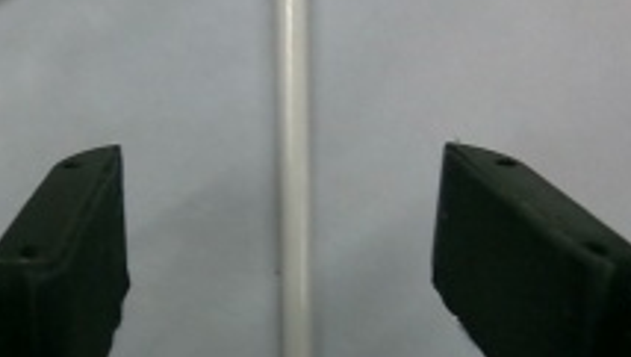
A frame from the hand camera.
Hey, which is nearer the camera, the surface at column 529, row 337 or the surface at column 134, row 205? Format: JSON
Answer: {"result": "surface at column 529, row 337"}
How far off is the thin white stick at pixel column 293, row 237 from whoever took this picture (centimetres)? Format: JSON
Answer: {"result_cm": 14.9}
How far does the surface at column 178, row 39 lie from the point of view of this shot (centimetres)? Format: JSON
Answer: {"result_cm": 14.5}
Give the depth of the surface at column 184, row 267 relative to the camera. (in centimetres) Format: JSON
Answer: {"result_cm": 14.6}
The surface at column 384, row 60 — depth (centimetres)? Format: JSON
Answer: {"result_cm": 15.2}
Where along the depth axis is the surface at column 54, row 243, counting from the camera (centimetres)? Format: JSON
Answer: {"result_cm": 6.9}
